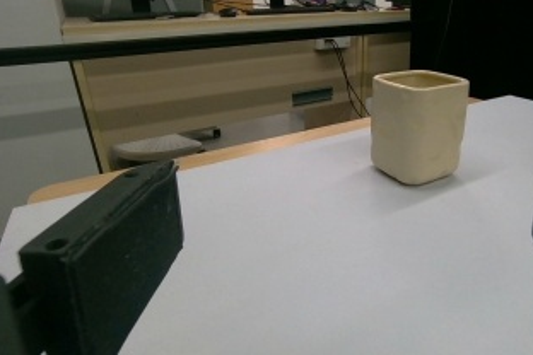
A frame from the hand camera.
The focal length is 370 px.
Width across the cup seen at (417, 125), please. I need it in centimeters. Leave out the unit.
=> 9.6
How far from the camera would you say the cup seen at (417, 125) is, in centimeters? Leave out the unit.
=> 36.5
